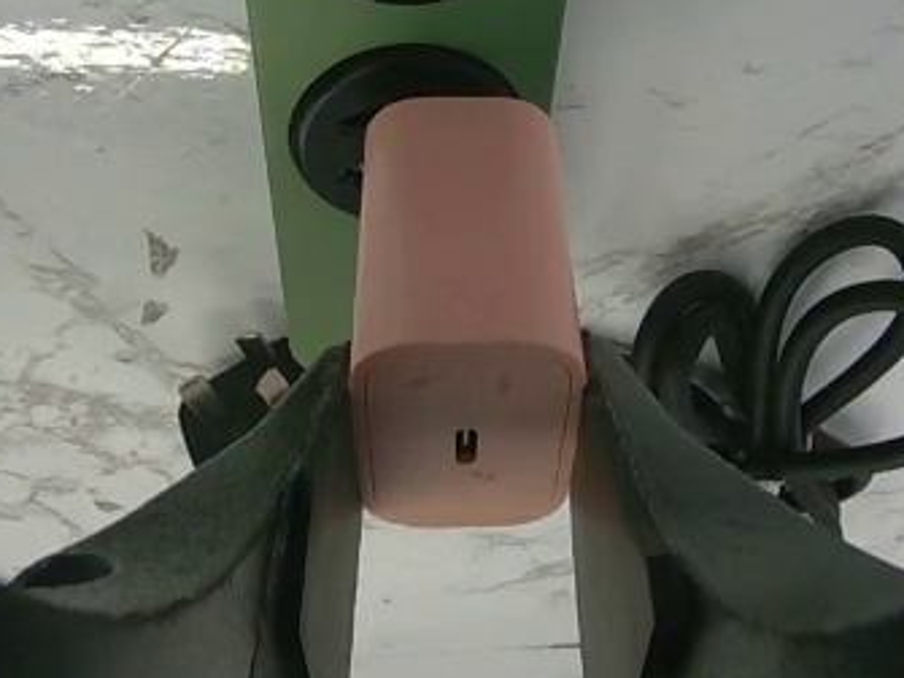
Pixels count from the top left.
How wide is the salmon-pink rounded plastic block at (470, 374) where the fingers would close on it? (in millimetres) 26 millimetres
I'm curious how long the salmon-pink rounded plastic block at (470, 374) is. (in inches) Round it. 2 inches
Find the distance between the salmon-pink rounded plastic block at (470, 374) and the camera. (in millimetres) 123 millimetres
